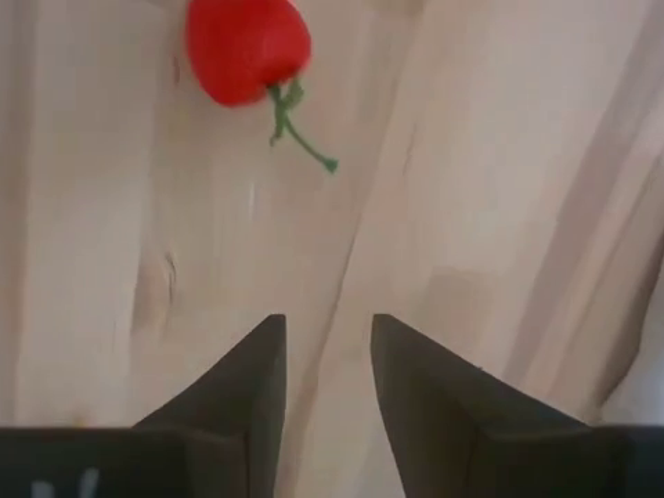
Depth estimate for the small red stemmed toy fruit at (248, 46), please. In inches, please. Just the number.
5.4
From this vantage point, how far off is the spot at pixel (83, 51) (inches)? Just the number.
5.7
How far away does the spot at pixel (328, 435) sit from the point where this was shot (inches)? Just the number.
10.2
